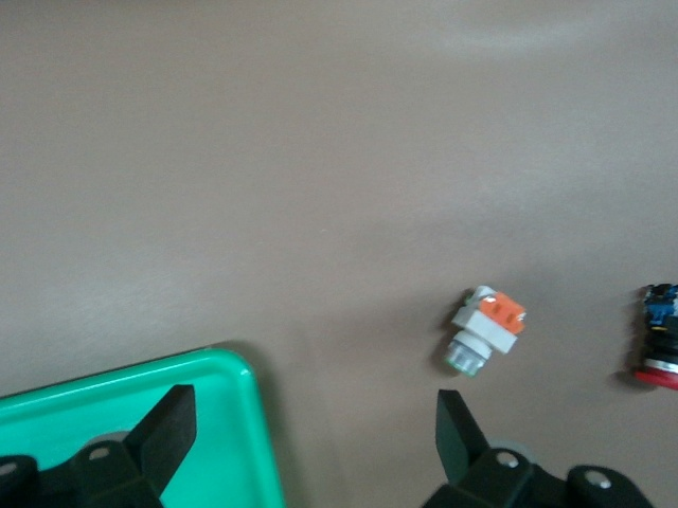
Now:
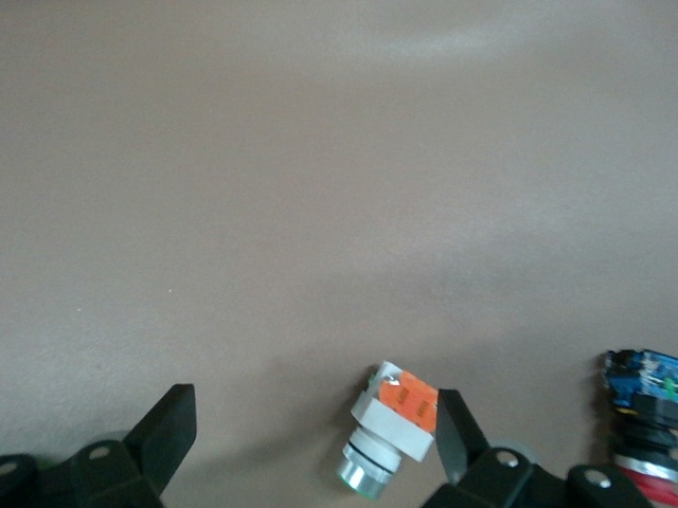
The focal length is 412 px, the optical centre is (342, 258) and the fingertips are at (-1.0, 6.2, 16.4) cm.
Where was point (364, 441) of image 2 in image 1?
[467, 338]
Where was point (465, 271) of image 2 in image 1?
[542, 220]
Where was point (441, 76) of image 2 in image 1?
[531, 60]
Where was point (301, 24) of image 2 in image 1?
[417, 17]
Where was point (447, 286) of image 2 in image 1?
[527, 231]
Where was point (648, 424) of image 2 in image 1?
[674, 337]
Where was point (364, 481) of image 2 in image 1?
[467, 364]
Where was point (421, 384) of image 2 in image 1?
[510, 301]
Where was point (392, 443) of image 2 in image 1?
[488, 340]
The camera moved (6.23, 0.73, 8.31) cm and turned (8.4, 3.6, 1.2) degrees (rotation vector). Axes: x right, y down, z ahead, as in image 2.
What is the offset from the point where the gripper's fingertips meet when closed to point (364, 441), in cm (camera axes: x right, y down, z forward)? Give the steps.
Same point in image 1: (467, 338)
Lens distortion: small
With the camera's turn undone = (467, 338) rotated by (-8.4, -3.6, -1.2) degrees = (446, 399)
Shift in x = 446 - 364 = 82 px
Pixels from centre = 446 - 342 = 104 px
Depth = (focal length · move right - pixels from centre · move ahead) / shift = (412 · 6.23 - 104 · 8.31) / 82 = (2566.76 - 864.24) / 82 = 1702.52 / 82 = 20.8 cm
Right of the camera = (x - centre x) · depth / focal length = (364 - 342) · 20.8 / 412 = 1.1 cm
Down from the camera = (y - centre y) · depth / focal length = (441 - 258) · 20.8 / 412 = 9.2 cm
From the fingertips = (right, down, depth) - fingertips = (1.1, 9.2, 20.8) - (-1.0, 6.2, 16.4) = (2.1, 3.0, 4.4) cm
Between the fingers? no
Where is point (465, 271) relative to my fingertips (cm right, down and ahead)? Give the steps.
Same point in image 1: (542, 220)
Lens distortion: small
With the camera's turn undone = (542, 220) rotated by (-8.4, -3.6, -1.2) degrees = (510, 277)
Shift in x = 510 - 465 = 45 px
Pixels from centre = 510 - 342 = 168 px
Depth = (focal length · move right - pixels from centre · move ahead) / shift = (412 · 6.23 - 168 · 8.31) / 45 = (2566.76 - 1396.08) / 45 = 1170.68 / 45 = 26.0 cm
Right of the camera = (x - centre x) · depth / focal length = (465 - 342) · 26.0 / 412 = 7.8 cm
Down from the camera = (y - centre y) · depth / focal length = (271 - 258) · 26.0 / 412 = 0.8 cm
From the fingertips = (right, down, depth) - fingertips = (7.8, 0.8, 26.0) - (-1.0, 6.2, 16.4) = (8.8, -5.4, 9.6) cm
Between the fingers? no
